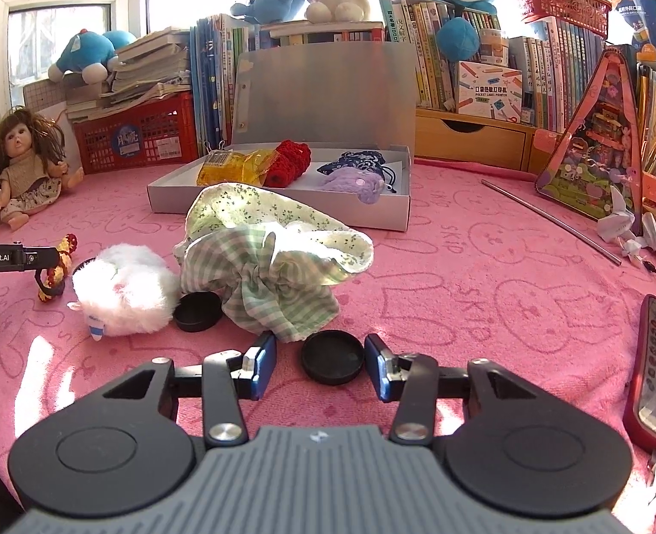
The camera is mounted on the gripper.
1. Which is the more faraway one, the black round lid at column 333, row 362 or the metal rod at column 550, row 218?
the metal rod
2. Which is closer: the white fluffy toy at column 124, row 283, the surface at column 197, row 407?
the surface at column 197, row 407
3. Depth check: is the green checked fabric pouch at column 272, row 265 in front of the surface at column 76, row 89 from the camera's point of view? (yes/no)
yes
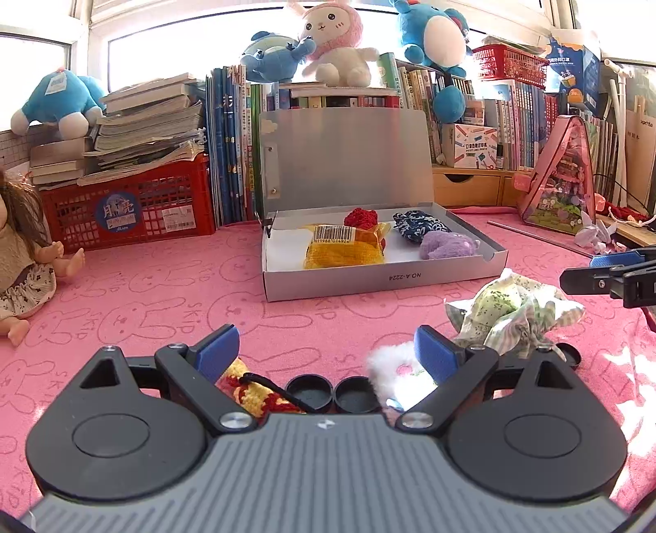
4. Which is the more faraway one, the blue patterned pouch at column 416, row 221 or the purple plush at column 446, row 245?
the blue patterned pouch
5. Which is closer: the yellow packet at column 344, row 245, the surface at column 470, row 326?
the surface at column 470, row 326
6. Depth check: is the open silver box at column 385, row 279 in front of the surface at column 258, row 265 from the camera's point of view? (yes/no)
yes
